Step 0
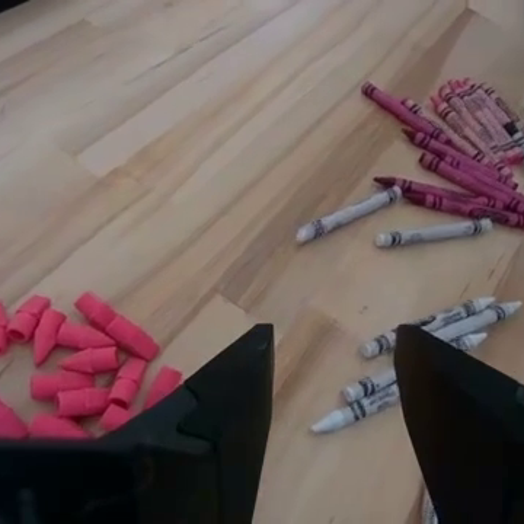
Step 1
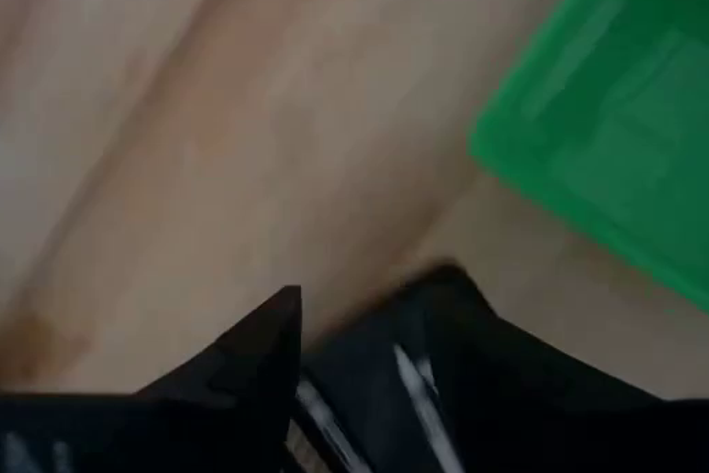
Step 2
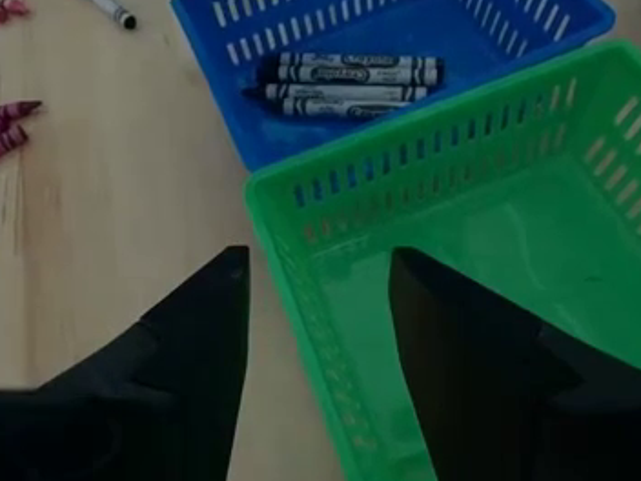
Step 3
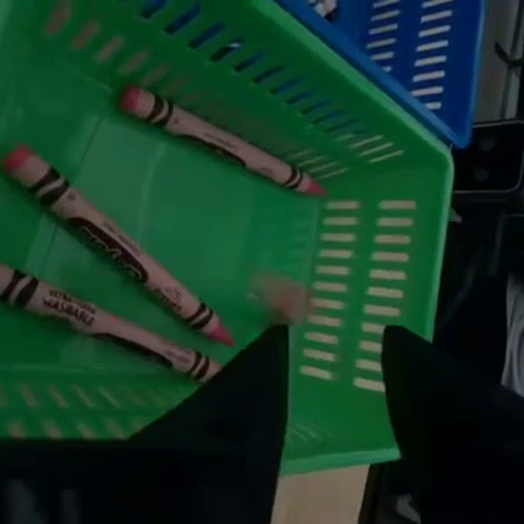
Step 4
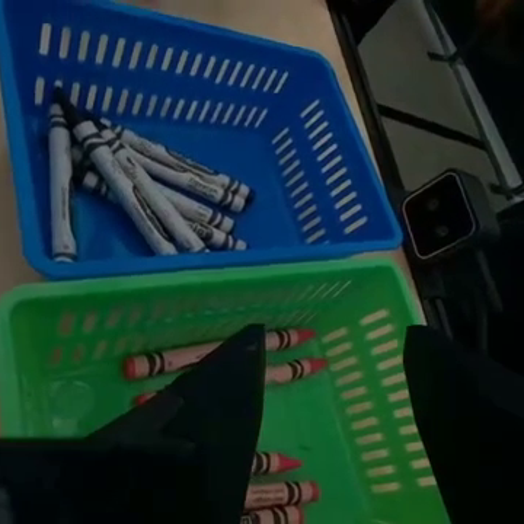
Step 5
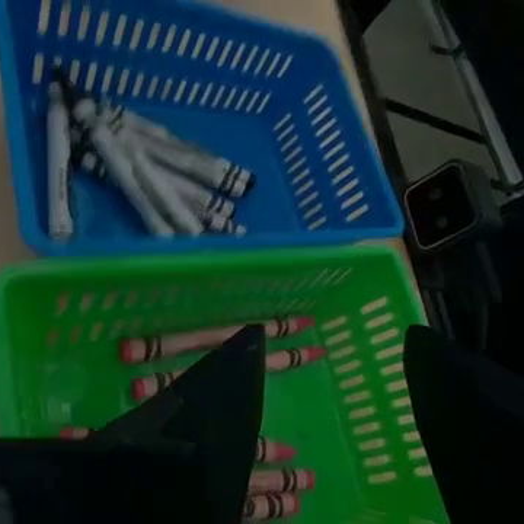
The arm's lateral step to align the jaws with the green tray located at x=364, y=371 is 2 cm to the right.
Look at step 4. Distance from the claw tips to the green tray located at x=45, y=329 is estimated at 9 cm.
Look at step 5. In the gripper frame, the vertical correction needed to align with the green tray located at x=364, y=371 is 6 cm down.
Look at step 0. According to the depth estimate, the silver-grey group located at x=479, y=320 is 26 cm from the camera.
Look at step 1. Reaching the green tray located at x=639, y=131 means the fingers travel 11 cm to the right, 3 cm up and 8 cm forward.
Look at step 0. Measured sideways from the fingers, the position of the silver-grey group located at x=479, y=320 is 9 cm to the right.
